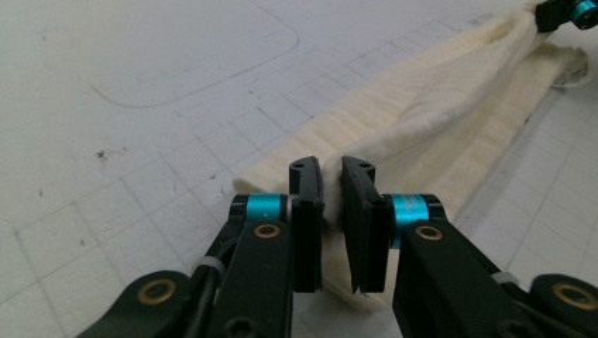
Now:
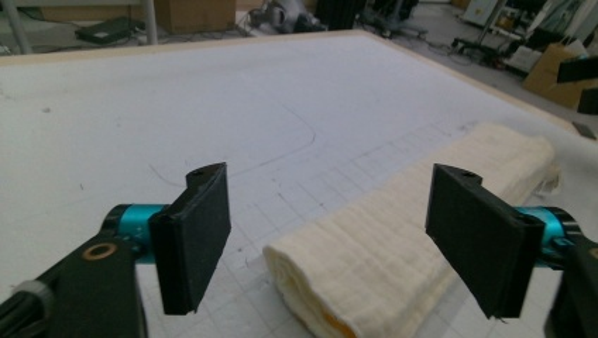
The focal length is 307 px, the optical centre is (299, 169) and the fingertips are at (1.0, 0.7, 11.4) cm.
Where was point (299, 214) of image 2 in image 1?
[285, 130]
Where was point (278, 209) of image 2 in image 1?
[258, 125]
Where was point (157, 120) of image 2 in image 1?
[96, 31]
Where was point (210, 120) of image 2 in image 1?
[166, 27]
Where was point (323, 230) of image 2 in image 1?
[304, 145]
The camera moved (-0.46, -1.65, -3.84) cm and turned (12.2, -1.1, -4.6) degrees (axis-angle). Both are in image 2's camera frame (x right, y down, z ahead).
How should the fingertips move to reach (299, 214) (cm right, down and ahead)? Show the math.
Match in image 1: (285, 130)
Lens distortion: small
Corrected for the turn = (285, 130) rotated by (-12.2, 1.1, 4.6) degrees = (292, 195)
Disparity in y = 195 − 214 = -19 px
Pixels from centre = 195 − 169 = 26 px
Depth = (focal length × move down − pixels from centre × move ahead) / disparity = (307 × (-1.65) − 26 × (-3.84)) / (-19) = (-506.55 − (-99.84)) / (-19) = -406.71 / (-19) = 21.4 cm
Right of the camera = (x − centre x) × depth / focal length = (299 − 299) × 21.4 / 307 = 0.0 cm
Down from the camera = (y − centre y) × depth / focal length = (214 − 169) × 21.4 / 307 = 3.1 cm
From the fingertips = (right, down, depth) − fingertips = (0.0, 3.1, 21.4) − (1.0, 0.7, 11.4) = (-1.0, 2.4, 10.0) cm
Between the fingers? no
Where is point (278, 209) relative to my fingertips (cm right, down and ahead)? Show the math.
Match in image 1: (258, 125)
Lens distortion: small
Corrected for the turn = (258, 125) rotated by (-12.2, 1.1, 4.6) degrees = (265, 188)
Disparity in y = 188 − 209 = -21 px
Pixels from centre = 188 − 169 = 19 px
Depth = (focal length × move down − pixels from centre × move ahead) / disparity = (307 × (-1.65) − 19 × (-3.84)) / (-21) = (-506.55 − (-72.96)) / (-21) = -433.59 / (-21) = 20.6 cm
Right of the camera = (x − centre x) × depth / focal length = (278 − 299) × 20.6 / 307 = -1.4 cm
Down from the camera = (y − centre y) × depth / focal length = (209 − 169) × 20.6 / 307 = 2.7 cm
From the fingertips = (right, down, depth) − fingertips = (-1.4, 2.7, 20.6) − (1.0, 0.7, 11.4) = (-2.4, 2.0, 9.2) cm
Between the fingers? no
